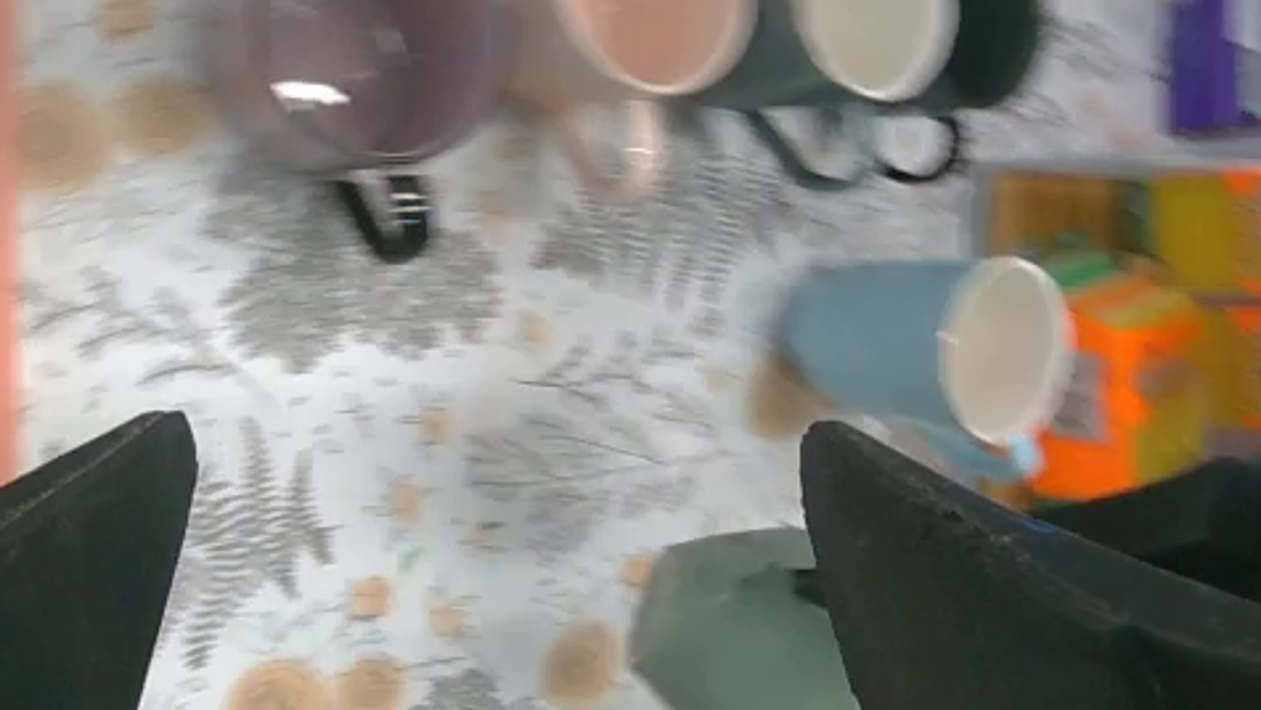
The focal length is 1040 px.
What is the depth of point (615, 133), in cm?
40.1
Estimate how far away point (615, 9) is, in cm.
43.5
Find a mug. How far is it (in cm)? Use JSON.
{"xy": [933, 313], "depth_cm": 44.5}
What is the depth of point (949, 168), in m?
0.486
